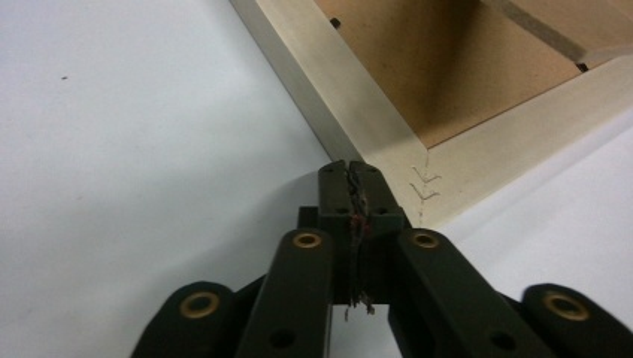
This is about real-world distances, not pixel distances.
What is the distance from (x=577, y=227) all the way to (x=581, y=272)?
1.8 cm

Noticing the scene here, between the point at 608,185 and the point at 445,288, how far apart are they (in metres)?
0.14

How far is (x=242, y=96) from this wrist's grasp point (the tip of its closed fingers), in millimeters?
58

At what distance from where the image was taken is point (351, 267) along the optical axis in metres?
0.08

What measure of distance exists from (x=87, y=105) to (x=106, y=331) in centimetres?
7.8

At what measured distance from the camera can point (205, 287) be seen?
0.06 meters

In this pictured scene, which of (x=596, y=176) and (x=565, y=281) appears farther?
(x=596, y=176)

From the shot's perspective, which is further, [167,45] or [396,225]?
[167,45]

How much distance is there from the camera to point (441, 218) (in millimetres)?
98

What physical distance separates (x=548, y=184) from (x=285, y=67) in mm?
118

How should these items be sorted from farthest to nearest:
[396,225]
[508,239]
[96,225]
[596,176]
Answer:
1. [596,176]
2. [508,239]
3. [96,225]
4. [396,225]

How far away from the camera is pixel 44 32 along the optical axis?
125 mm

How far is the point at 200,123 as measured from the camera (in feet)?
0.39

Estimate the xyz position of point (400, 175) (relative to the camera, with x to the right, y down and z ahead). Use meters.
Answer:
(0.026, -0.001, 0.100)

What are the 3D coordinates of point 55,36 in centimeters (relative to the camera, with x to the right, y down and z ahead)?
(-10.1, -5.5, 12.5)

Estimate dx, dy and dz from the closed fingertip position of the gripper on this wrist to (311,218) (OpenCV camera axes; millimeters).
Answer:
(-11, 3, -28)

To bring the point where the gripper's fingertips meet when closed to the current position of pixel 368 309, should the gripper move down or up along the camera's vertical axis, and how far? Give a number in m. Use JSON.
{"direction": "down", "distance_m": 0.025}

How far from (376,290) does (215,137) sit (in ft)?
0.25

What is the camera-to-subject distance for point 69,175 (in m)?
0.10

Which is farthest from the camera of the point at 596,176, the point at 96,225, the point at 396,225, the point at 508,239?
the point at 596,176

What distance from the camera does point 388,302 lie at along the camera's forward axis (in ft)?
0.26

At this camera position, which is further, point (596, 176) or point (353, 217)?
point (596, 176)

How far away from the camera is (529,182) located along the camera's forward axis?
129 mm

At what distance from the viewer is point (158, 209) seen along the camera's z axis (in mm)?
104

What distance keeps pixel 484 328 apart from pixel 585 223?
0.383ft

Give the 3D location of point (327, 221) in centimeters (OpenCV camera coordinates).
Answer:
(0.3, 1.0, 7.8)

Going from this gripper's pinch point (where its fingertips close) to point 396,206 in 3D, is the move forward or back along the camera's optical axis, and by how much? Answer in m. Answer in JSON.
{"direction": "back", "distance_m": 0.034}
